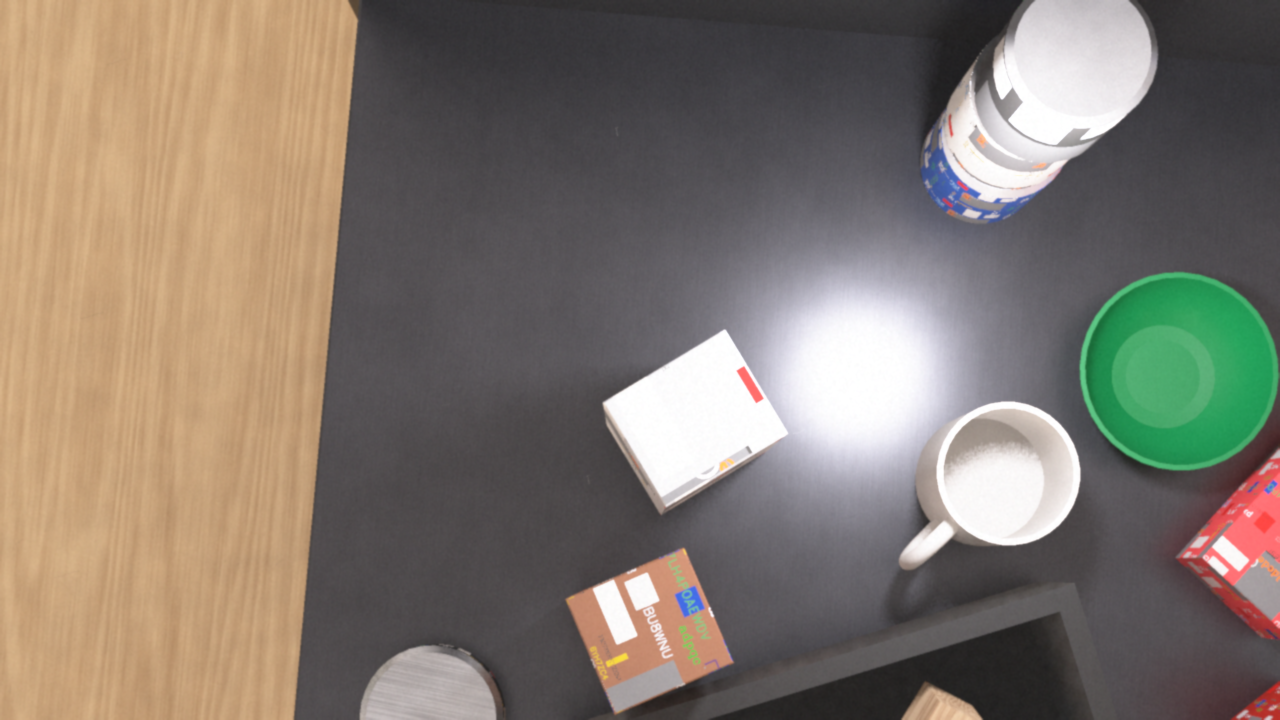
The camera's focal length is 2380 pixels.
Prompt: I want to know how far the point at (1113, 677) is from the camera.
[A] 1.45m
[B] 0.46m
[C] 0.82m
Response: A

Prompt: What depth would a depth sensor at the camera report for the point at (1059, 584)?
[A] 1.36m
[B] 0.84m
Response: A

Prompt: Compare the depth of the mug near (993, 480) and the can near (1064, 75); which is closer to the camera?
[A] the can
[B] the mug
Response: A

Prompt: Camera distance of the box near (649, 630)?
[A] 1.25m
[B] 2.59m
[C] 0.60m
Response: A

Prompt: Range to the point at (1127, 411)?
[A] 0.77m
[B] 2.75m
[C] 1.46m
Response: C

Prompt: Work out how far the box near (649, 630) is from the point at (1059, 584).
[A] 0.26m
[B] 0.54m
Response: A

